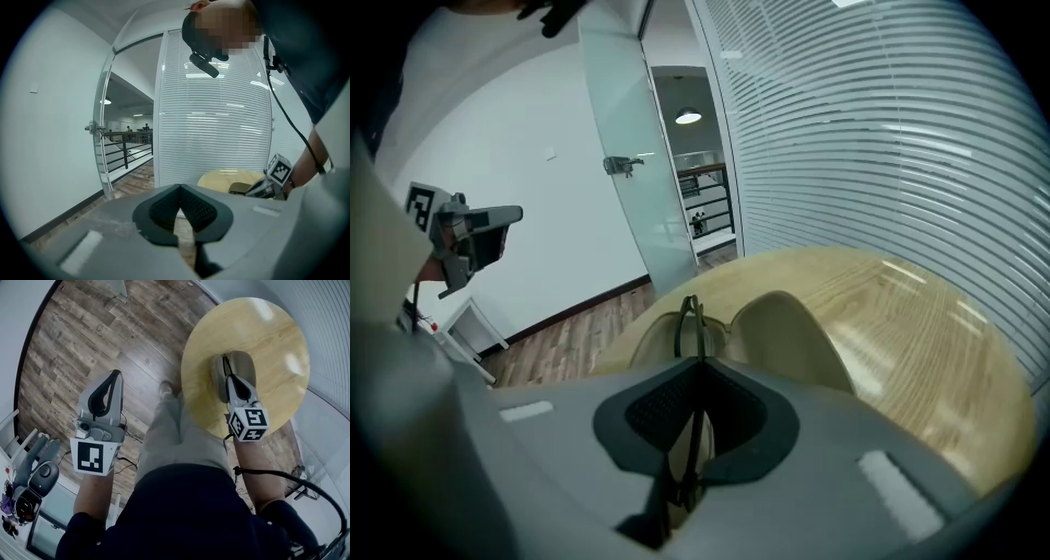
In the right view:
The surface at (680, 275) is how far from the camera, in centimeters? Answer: about 129.2 cm
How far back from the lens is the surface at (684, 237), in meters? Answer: about 1.500 m
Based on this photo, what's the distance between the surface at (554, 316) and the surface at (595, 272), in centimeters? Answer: about 72.8 cm
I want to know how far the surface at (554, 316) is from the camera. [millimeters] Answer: about 1413 mm
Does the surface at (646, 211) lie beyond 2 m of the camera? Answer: nope
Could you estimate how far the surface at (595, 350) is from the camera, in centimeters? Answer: about 107.6 cm
